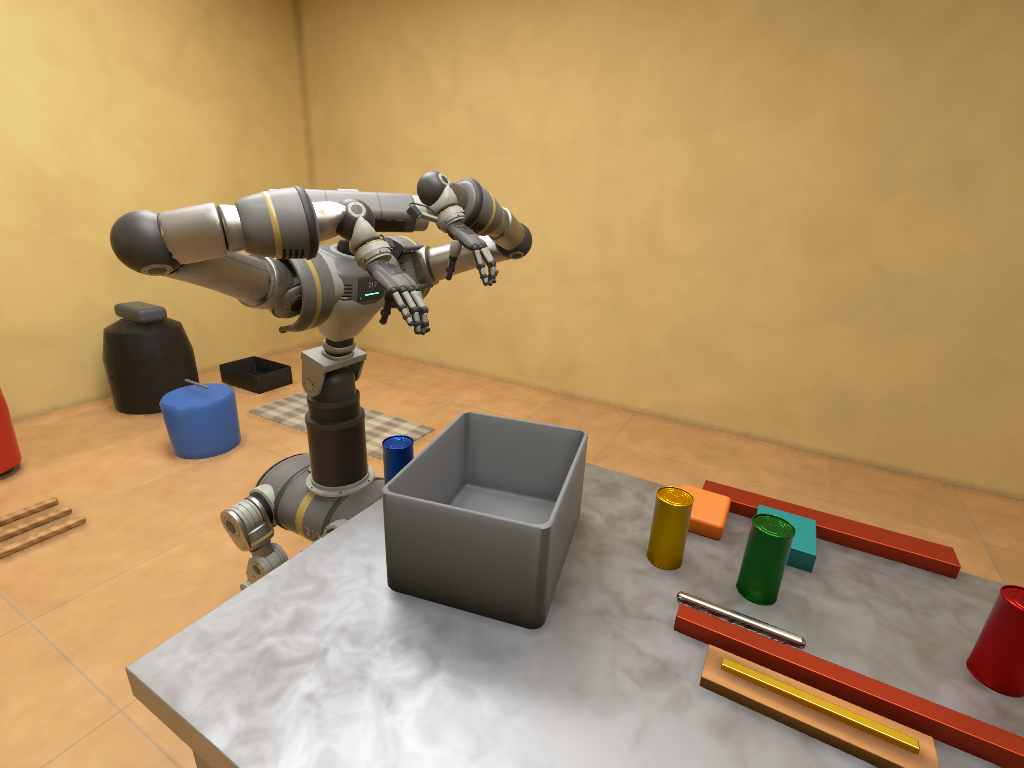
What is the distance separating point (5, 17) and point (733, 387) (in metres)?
4.667

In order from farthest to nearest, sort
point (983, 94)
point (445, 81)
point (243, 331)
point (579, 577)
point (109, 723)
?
point (243, 331)
point (445, 81)
point (983, 94)
point (109, 723)
point (579, 577)

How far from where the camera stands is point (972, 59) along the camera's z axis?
2.294m

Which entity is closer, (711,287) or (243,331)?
(711,287)

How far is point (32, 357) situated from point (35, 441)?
603 millimetres

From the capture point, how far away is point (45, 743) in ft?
4.291

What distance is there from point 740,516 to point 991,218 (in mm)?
2558

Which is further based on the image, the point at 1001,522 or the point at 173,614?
the point at 1001,522

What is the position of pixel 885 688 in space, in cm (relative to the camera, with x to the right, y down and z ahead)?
(47.0, 38.3, 62.6)

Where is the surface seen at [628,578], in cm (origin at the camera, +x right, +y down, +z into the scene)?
(19.5, 32.6, 83.3)

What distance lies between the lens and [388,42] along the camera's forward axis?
3.756m

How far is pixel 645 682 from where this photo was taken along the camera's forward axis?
2.138ft

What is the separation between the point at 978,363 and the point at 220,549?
3.746 metres

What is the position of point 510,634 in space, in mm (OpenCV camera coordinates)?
(-2, 361, 716)

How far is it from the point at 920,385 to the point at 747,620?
2774 millimetres

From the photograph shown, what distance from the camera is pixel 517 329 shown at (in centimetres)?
390.0

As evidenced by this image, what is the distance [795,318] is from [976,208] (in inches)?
35.91

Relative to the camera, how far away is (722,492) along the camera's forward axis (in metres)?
1.048

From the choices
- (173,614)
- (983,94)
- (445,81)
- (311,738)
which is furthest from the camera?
(445,81)

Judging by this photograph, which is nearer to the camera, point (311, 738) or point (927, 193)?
point (311, 738)

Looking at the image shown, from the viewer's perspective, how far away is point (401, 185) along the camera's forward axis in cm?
406.2

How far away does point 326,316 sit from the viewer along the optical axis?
3.643ft

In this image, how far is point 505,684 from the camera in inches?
25.24
